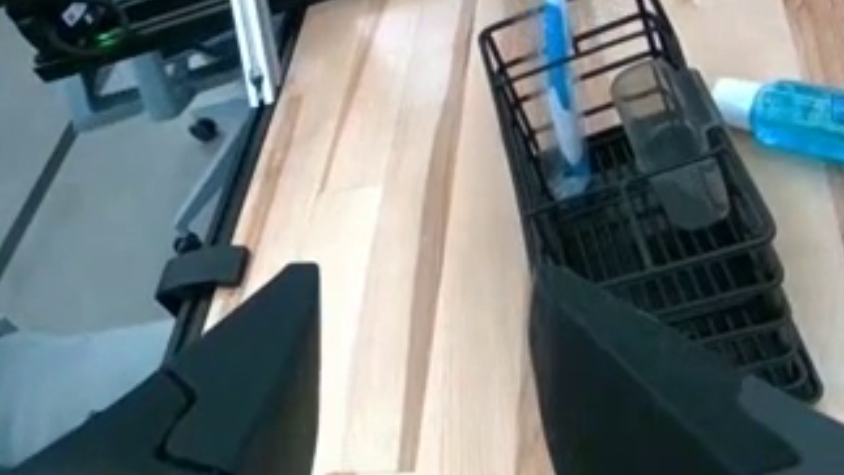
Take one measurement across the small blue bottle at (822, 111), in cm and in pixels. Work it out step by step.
Real size: about 3.4 cm
Opposite edges: (814, 160), (827, 85)
Size in pixels = sqrt((827 - 814)^2 + (160 - 85)^2) = 76 px
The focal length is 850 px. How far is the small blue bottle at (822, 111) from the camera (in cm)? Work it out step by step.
Depth = focal length * real size / size in pixels = 850 * 3.4 / 76 = 38.0 cm
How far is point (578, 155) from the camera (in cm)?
39.5
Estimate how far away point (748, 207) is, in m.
0.272
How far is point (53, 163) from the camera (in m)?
2.414
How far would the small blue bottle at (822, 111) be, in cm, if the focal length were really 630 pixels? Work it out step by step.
Depth = focal length * real size / size in pixels = 630 * 3.4 / 76 = 28.2 cm
